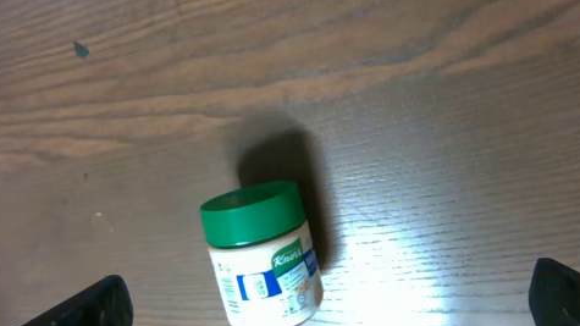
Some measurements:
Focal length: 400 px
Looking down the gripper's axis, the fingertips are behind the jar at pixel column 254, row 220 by 4.8 inches.
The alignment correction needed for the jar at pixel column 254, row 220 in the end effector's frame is 1.5 inches to the left and 2.3 inches down.
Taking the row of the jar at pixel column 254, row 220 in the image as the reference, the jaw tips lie below it.
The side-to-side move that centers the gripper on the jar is 1.5 inches to the left.
